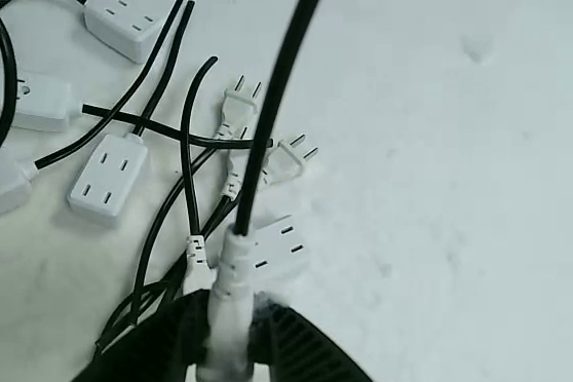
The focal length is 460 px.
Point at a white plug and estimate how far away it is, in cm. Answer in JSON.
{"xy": [106, 180], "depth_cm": 25.4}
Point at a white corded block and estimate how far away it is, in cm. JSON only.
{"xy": [46, 103], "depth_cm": 28.1}
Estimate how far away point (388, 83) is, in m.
0.329
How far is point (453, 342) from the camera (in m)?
0.260
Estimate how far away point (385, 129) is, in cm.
31.3
